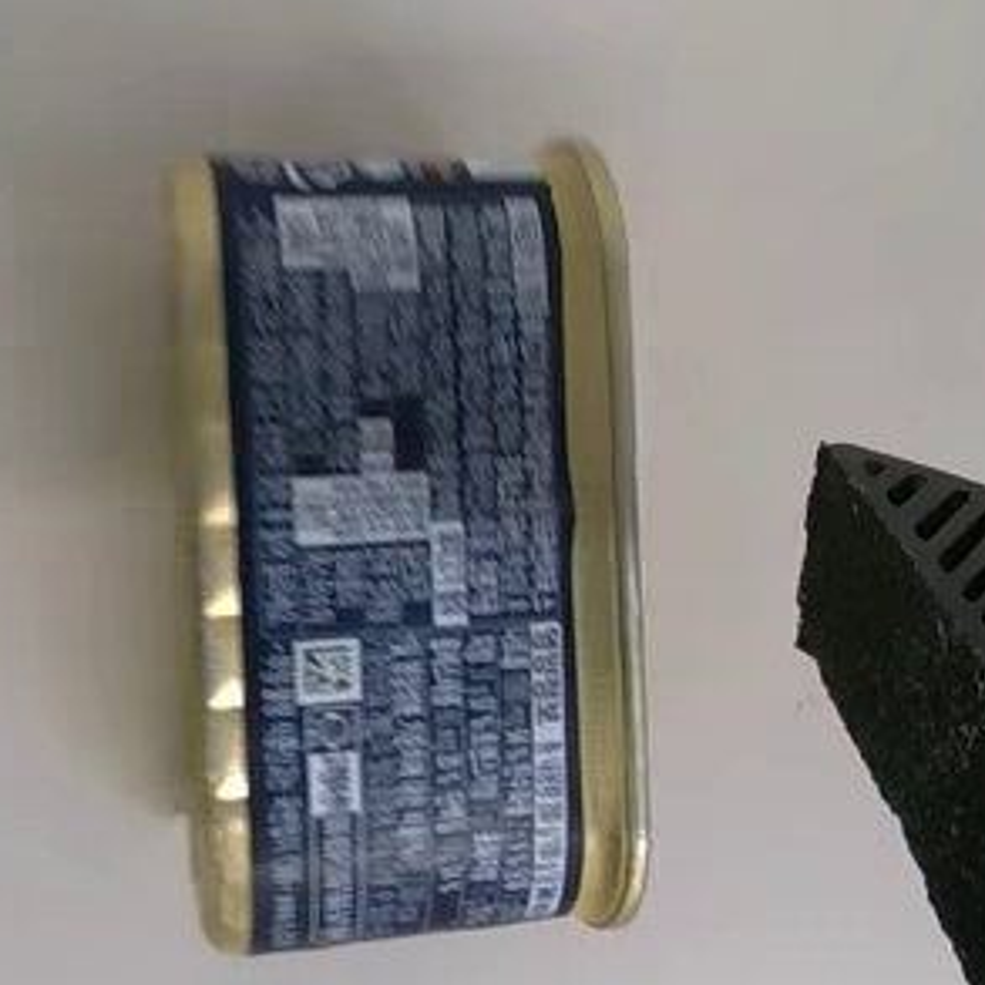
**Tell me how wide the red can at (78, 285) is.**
This photo doesn't show any red can.

